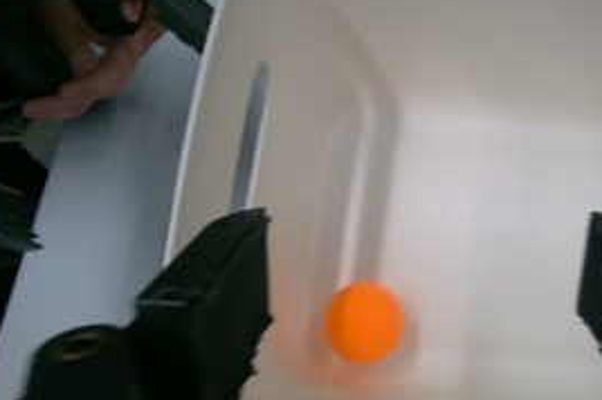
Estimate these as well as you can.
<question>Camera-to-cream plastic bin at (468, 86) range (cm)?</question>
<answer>28.9</answer>
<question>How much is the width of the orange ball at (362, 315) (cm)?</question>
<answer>3.9</answer>
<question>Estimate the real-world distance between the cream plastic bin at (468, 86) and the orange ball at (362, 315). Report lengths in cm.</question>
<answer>14.7</answer>
